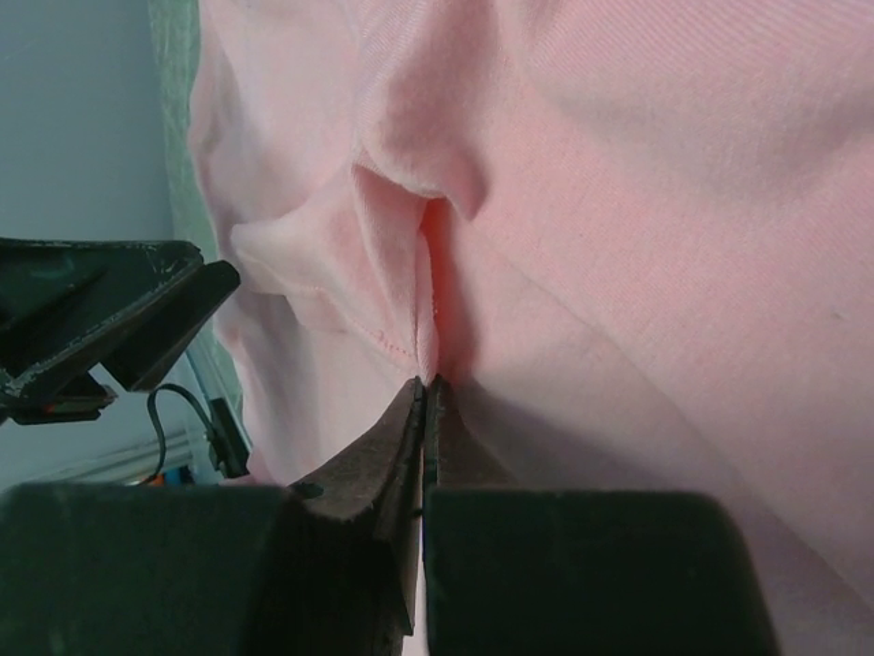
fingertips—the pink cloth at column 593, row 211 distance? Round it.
The distance from the fingertips to the pink cloth is 7cm.
